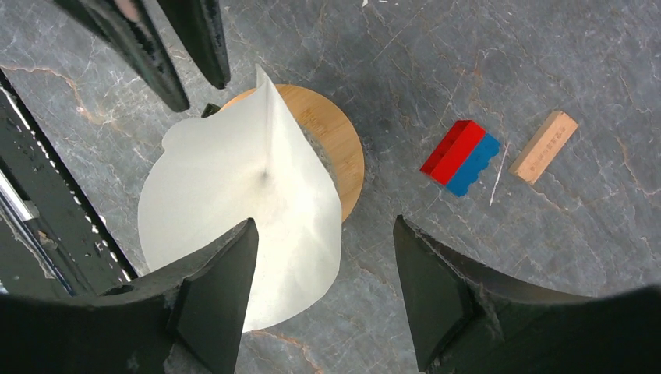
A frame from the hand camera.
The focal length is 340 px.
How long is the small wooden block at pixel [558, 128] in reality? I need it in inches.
3.0 inches

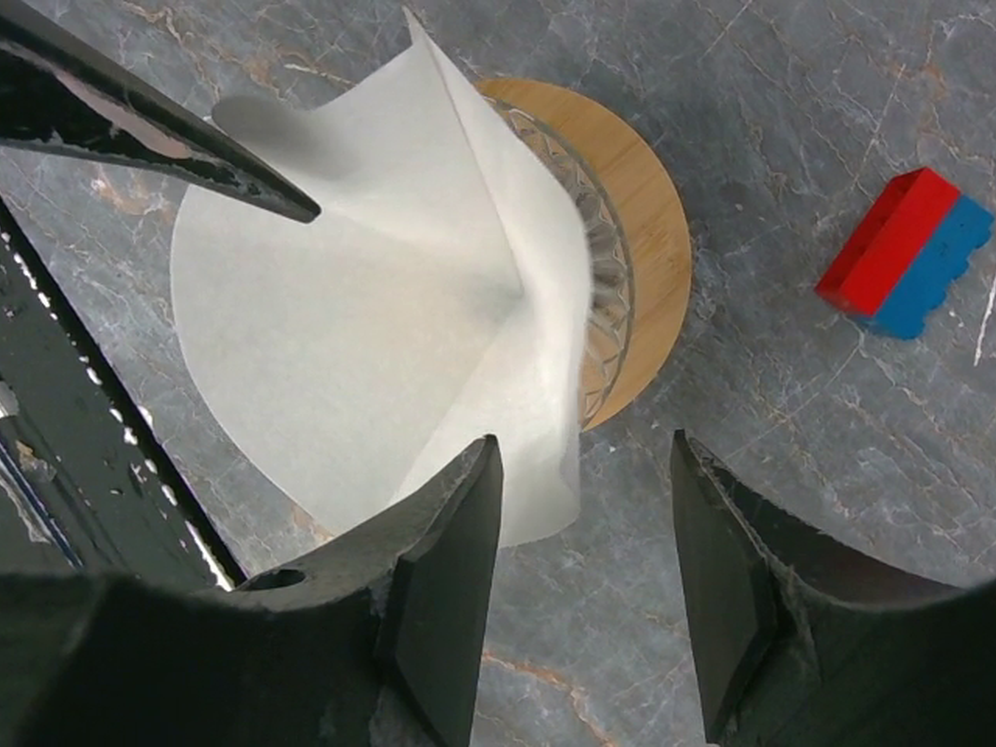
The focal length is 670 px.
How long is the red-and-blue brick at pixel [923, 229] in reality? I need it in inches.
2.6 inches

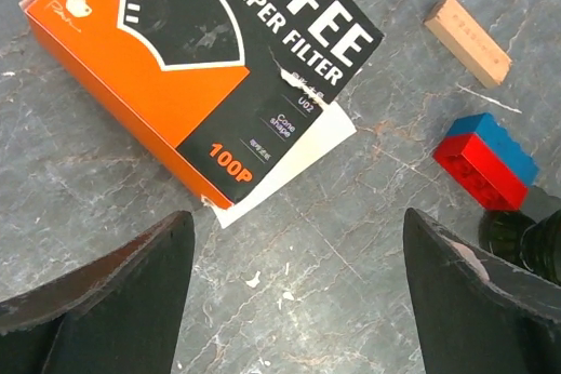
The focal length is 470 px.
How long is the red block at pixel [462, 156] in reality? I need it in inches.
2.8 inches

